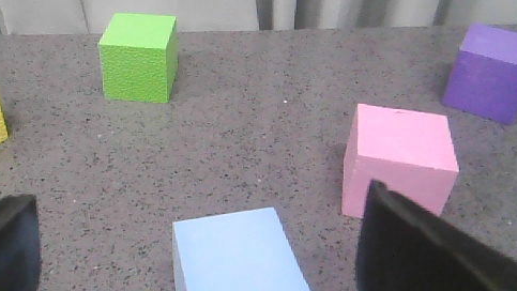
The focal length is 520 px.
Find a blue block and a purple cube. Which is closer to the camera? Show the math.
Blue block: at (240, 282), depth ≈ 26.9 cm
Purple cube: at (493, 70), depth ≈ 44.8 cm
Compare the depths: 26.9 < 44.8
Answer: blue block
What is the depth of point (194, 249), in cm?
28.5
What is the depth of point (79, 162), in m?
0.426
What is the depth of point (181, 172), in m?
0.416
